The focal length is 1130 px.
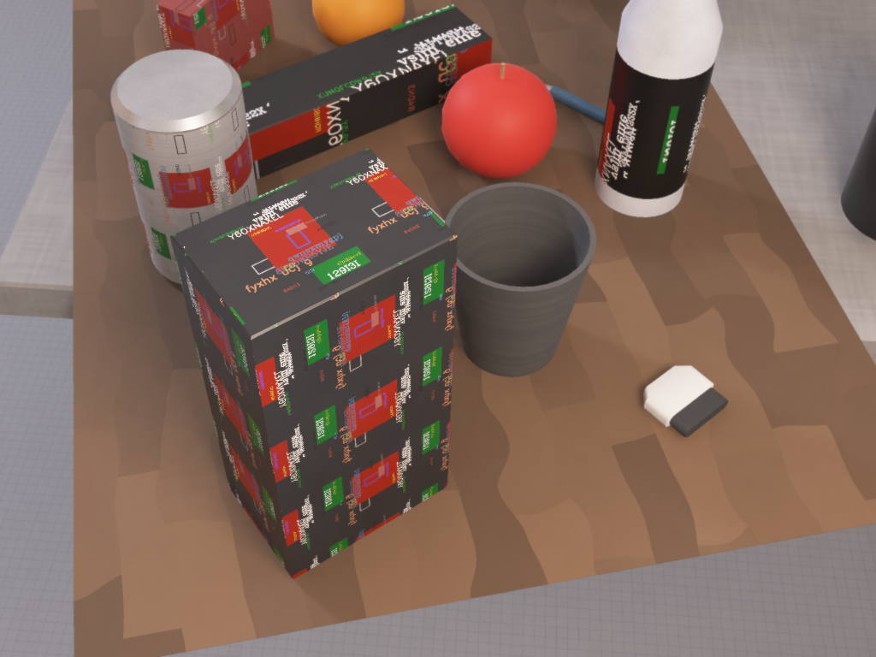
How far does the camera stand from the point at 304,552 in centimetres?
51.8

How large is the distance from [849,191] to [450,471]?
1.027 feet

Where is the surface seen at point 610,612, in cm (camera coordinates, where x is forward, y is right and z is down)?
(126.1, 19.3, 31.9)

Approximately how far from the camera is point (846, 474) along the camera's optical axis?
57.2 cm

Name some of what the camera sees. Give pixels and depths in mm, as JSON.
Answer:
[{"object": "box", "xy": [326, 352], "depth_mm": 425}, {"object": "cup", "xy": [517, 254], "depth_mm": 616}]

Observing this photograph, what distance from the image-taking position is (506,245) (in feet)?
2.007

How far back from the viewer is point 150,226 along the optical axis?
24.31 inches

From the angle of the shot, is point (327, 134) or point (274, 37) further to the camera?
point (274, 37)

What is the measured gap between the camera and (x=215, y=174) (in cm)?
58.4

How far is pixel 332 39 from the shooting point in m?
0.773

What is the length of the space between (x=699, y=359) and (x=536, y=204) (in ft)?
0.414

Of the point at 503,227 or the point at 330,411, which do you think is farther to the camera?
the point at 503,227

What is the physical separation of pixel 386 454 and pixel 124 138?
0.217 m

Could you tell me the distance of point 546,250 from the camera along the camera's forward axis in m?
0.606

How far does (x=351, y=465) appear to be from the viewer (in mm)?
492

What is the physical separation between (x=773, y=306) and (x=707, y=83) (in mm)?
132

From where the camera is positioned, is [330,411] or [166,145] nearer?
[330,411]

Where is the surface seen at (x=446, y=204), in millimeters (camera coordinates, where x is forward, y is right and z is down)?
(695, 5, -77)
